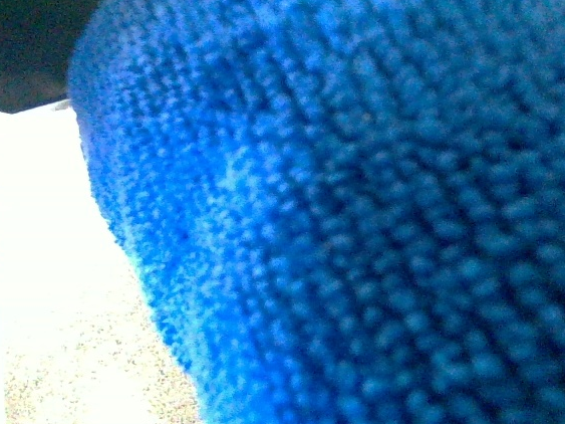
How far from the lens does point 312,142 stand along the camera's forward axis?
0.06 m

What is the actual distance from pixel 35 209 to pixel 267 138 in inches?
31.60

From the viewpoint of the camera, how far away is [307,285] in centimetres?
5.6

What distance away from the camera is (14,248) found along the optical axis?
0.67m

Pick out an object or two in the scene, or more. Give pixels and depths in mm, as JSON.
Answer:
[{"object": "towel", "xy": [373, 229], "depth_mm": 56}]

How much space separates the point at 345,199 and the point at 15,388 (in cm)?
55.2

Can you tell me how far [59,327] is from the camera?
50.2cm

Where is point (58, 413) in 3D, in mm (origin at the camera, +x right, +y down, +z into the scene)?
(-234, 211, 415)

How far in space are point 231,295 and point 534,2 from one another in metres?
0.06

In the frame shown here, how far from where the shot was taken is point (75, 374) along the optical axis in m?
0.44

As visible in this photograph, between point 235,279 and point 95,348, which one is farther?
point 95,348

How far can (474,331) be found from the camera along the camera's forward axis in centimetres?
4.8

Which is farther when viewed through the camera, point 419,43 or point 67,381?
point 67,381

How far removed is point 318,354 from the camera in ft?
0.17

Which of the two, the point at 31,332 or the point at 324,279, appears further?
the point at 31,332

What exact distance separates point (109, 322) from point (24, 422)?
0.419 feet

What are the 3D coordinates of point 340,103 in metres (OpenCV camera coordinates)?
(0.009, -0.016, 0.061)

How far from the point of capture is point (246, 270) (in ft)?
0.20
